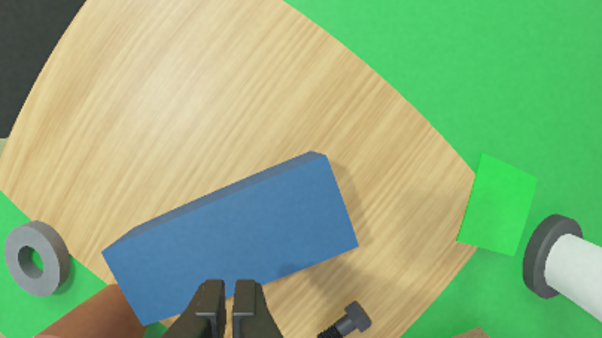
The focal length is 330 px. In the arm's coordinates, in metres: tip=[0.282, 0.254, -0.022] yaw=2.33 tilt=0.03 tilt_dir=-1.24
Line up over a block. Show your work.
Block: pixel (234, 237)
Where the gripper would land: (242, 241)
Gap right in the picture ~ -0.004 m
Gap up in the picture ~ 0.003 m
Picture right, in the arm's axes = (cos(yaw), sin(yaw)) = (cos(2.33), sin(2.33)) = (-0.688, 0.725)
Picture up, in the arm's axes = (-sin(yaw), cos(yaw)) = (-0.725, -0.688)
Move = gap right * picture right + gap up * picture up = -0.004 * (-0.688, 0.725) + 0.003 * (-0.725, -0.688) = (0.001, -0.005) m
Goal = tip + move = (0.282, 0.254) + (0.001, -0.005) = (0.283, 0.249) m
Distance to move = sqrt(0.001**2 + (-0.005)**2) = 0.005 m
Lined up to begin with (within 0.02 m)? 0.005 < 0.02, so yes
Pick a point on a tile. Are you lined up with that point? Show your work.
Tile: pixel (496, 206)
Where the gripper would land: (242, 241)
Gap right in the picture ~ 0.223 m
Gap up in the picture ~ 0.009 m
Picture right, in the arm's axes = (cos(yaw), sin(yaw)) = (cos(2.33), sin(2.33)) = (-0.688, 0.725)
Picture up, in the arm's axes = (-sin(yaw), cos(yaw)) = (-0.725, -0.688)
Move = gap right * picture right + gap up * picture up = 0.223 * (-0.688, 0.725) + 0.009 * (-0.725, -0.688) = (-0.160, 0.155) m
Goal = tip + move = (0.282, 0.254) + (-0.160, 0.155) = (0.122, 0.409) m
Distance to move = sqrt((-0.160)**2 + 0.155**2) = 0.223 m
Lined up (within 0.02 m)? 0.223 >= 0.02, so no
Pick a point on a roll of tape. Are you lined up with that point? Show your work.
Roll of tape: pixel (49, 252)
Where the gripper would land: (242, 241)
Gap right in the picture ~ -0.169 m
Gap up in the picture ~ -0.024 m
Picture right, in the arm's axes = (cos(yaw), sin(yaw)) = (cos(2.33), sin(2.33)) = (-0.688, 0.725)
Picture up, in the arm's axes = (-sin(yaw), cos(yaw)) = (-0.725, -0.688)
Move = gap right * picture right + gap up * picture up = -0.169 * (-0.688, 0.725) + (-0.024) * (-0.725, -0.688) = (0.134, -0.106) m
Goal = tip + move = (0.282, 0.254) + (0.134, -0.106) = (0.416, 0.148) m
Distance to move = sqrt(0.134**2 + (-0.106)**2) = 0.171 m
Lined up (within 0.02 m)? 0.171 >= 0.02, so no
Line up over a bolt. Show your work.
Bolt: pixel (344, 325)
Where the gripper would land: (242, 241)
Gap right in the picture ~ 0.079 m
Gap up in the picture ~ -0.087 m
Picture right, in the arm's axes = (cos(yaw), sin(yaw)) = (cos(2.33), sin(2.33)) = (-0.688, 0.725)
Picture up, in the arm's axes = (-sin(yaw), cos(yaw)) = (-0.725, -0.688)
Move = gap right * picture right + gap up * picture up = 0.079 * (-0.688, 0.725) + (-0.087) * (-0.725, -0.688) = (0.009, 0.117) m
Goal = tip + move = (0.282, 0.254) + (0.009, 0.117) = (0.291, 0.371) m
Distance to move = sqrt(0.009**2 + 0.117**2) = 0.117 m
Lined up to begin with (within 0.02 m)? 0.117 >= 0.02, so no
